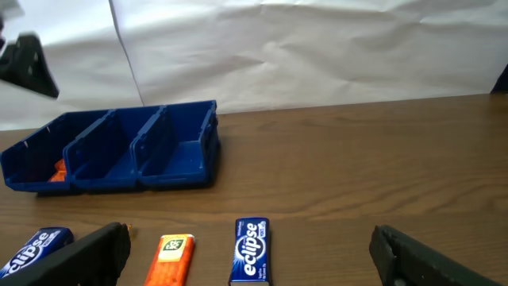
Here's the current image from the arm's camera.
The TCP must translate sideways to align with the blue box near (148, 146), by 0.16 meters left.
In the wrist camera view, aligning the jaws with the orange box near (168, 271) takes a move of 0.09 meters left and 0.16 meters down.
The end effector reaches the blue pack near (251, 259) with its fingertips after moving 0.00 meters left, 0.15 meters down and 0.10 meters forward.
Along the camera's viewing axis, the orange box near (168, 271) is 0.26 meters out.
